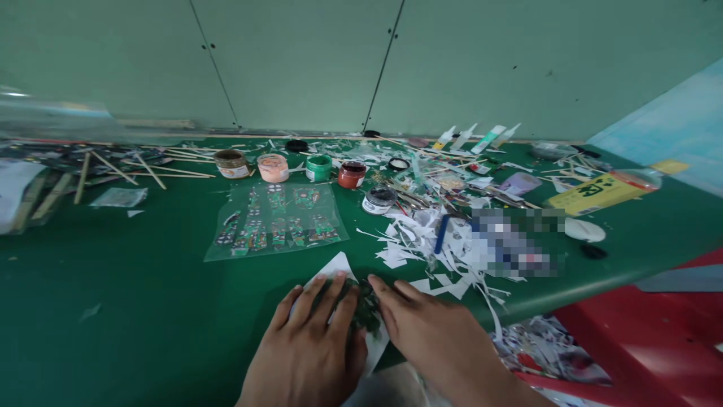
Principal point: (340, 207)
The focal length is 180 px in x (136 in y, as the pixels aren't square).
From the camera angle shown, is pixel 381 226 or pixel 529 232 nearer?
pixel 381 226

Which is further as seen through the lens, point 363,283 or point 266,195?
point 266,195

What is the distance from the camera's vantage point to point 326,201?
0.35m

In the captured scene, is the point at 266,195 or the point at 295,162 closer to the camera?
the point at 266,195

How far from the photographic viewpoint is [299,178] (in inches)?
15.34

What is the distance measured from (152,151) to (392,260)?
1.794 ft

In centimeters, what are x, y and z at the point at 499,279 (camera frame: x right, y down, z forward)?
(24.1, 14.5, 27.8)

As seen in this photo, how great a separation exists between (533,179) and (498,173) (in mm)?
126

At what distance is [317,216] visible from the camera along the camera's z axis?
32.1 cm

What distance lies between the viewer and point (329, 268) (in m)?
0.26

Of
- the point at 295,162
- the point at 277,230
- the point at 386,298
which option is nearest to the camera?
the point at 386,298

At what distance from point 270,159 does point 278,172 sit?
5.4 cm

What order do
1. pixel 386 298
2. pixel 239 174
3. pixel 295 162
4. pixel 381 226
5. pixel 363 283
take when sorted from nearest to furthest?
pixel 386 298
pixel 363 283
pixel 381 226
pixel 239 174
pixel 295 162

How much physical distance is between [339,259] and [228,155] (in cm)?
32.0

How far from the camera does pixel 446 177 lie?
1.523 ft

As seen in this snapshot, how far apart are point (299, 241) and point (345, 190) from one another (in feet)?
0.56

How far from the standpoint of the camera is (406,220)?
0.33 m

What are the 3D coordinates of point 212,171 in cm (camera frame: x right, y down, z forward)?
(-25.5, -9.6, 36.6)

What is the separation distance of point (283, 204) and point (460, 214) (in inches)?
13.56

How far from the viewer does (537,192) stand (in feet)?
1.58

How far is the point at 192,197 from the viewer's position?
31.6 cm

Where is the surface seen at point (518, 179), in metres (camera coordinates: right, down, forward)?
(0.402, -0.083, 0.414)

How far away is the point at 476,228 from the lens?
1.251ft
